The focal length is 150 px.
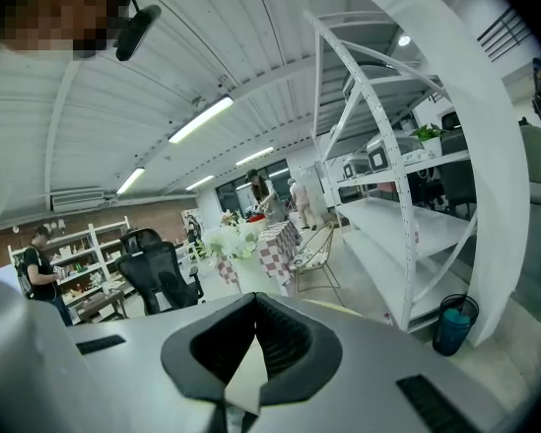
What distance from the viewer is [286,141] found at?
4375 millimetres

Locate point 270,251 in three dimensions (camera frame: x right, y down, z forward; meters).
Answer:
(0.002, 0.279, 1.182)

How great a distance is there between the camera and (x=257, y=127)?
10.659 feet

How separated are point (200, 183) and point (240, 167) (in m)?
1.60

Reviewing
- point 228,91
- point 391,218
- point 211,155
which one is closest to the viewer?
point 391,218

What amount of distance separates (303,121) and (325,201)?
253.3 cm

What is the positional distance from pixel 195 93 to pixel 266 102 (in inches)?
51.73

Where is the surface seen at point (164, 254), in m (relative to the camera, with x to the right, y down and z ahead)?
(-0.801, 0.289, 0.941)

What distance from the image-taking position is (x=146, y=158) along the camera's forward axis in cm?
242.8

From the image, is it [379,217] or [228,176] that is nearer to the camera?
[379,217]

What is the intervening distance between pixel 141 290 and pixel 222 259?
76.2cm

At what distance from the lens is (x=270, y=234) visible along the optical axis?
1.36 metres

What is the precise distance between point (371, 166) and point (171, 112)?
2680mm

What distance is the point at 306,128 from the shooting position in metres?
3.89

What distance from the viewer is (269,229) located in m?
1.63

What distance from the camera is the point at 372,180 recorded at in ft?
2.43

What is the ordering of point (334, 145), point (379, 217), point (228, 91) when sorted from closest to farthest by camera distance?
point (379, 217)
point (334, 145)
point (228, 91)

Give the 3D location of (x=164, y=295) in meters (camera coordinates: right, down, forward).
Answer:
(-0.827, 0.621, 0.911)

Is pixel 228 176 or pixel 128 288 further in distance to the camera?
pixel 228 176

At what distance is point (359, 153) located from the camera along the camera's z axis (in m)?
1.33

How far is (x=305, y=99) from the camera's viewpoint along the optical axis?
260.1 cm

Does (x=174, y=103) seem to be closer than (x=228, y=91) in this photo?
Yes

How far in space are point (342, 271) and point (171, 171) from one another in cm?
464.5
